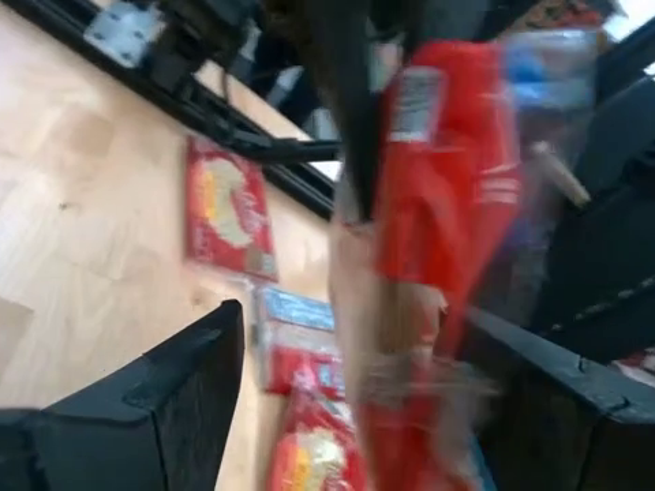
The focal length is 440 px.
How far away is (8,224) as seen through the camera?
292 mm

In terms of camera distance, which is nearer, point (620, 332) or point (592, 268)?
point (620, 332)

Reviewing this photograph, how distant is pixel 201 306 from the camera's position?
1.244ft

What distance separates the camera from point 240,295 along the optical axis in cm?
42.1

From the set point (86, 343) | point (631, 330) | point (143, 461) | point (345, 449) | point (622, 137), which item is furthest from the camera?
point (622, 137)

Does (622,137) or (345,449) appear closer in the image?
(345,449)

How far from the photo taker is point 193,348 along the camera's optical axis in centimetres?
7.7

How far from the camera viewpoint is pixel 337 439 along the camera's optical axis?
39.5 cm

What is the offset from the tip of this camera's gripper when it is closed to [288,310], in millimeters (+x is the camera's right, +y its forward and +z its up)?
(-44, 331, -45)

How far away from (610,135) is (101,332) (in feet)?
10.48

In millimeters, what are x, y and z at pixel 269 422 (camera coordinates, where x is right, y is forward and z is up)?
(-49, 367, -149)

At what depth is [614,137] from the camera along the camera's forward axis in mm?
2752

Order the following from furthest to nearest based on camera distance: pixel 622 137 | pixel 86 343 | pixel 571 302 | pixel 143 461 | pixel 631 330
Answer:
1. pixel 622 137
2. pixel 571 302
3. pixel 631 330
4. pixel 86 343
5. pixel 143 461

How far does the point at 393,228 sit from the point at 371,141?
1.68 inches

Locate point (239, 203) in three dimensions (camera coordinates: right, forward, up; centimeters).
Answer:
(-9.5, 47.1, 4.5)

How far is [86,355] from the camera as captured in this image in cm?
28.6

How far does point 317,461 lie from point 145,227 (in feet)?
0.81

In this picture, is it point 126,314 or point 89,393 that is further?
point 126,314

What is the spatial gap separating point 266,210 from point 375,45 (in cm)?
40.1

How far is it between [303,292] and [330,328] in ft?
0.17

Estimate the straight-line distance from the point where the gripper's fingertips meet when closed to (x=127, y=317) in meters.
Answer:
0.27

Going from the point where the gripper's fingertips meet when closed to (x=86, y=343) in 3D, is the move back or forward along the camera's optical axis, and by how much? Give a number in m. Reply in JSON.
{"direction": "forward", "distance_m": 0.180}

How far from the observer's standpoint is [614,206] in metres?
2.13

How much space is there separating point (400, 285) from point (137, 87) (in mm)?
479

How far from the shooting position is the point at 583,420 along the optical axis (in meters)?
0.06

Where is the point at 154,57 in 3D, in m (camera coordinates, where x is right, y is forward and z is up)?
(-0.184, 0.459, 0.199)

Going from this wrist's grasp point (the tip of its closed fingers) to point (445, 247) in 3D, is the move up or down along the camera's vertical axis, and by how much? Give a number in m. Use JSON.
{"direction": "up", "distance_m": 0.020}
